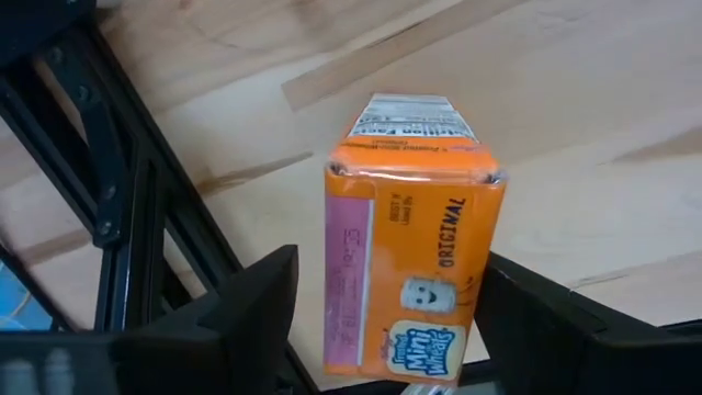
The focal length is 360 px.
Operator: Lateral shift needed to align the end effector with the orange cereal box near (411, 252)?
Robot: 0.5 centimetres to the right
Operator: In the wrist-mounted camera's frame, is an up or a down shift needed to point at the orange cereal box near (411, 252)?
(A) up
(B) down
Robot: (A) up
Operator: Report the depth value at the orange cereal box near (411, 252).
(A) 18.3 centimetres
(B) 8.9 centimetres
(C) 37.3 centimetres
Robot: (B) 8.9 centimetres
